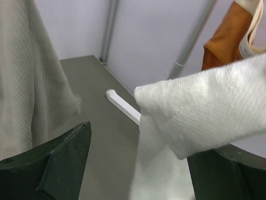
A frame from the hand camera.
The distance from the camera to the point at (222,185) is 3.1 in.
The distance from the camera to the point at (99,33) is 31.6 in.
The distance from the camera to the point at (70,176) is 4.1 in.
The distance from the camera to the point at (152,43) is 25.0 in.
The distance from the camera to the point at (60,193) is 3.6 in.
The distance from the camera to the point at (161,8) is 22.4 in.
